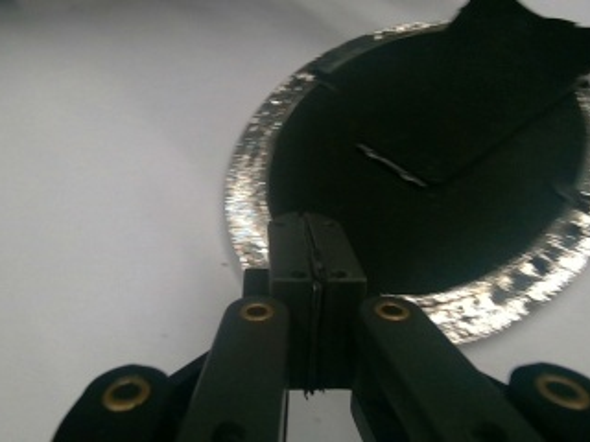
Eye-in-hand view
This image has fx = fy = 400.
more remote of the surface at x=118, y=87 and the surface at x=70, y=291: the surface at x=118, y=87
camera-to-surface at x=554, y=203 distance: 14.5 cm
distance between the surface at x=118, y=87 and the black sheet @ x=467, y=102: 14.9 cm
sensor-to-surface at x=48, y=70 distance: 17.7 cm
farther object (the surface at x=360, y=85 | the surface at x=533, y=247): the surface at x=360, y=85
the surface at x=550, y=116 depth: 16.6 cm
